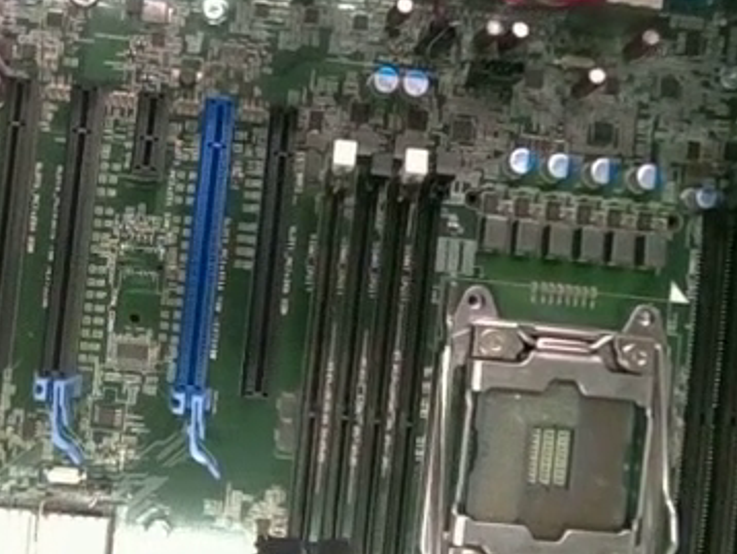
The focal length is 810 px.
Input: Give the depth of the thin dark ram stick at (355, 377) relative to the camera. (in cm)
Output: I'd estimate 25.8 centimetres.
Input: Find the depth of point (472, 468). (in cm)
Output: That's 26.3 centimetres.
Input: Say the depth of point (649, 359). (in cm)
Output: Point (649, 359) sits about 27.0 centimetres away.
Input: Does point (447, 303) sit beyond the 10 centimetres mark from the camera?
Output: Yep
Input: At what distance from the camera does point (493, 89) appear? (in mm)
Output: Roughly 267 millimetres.
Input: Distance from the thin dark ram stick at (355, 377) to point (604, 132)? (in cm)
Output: About 11.3 centimetres apart.
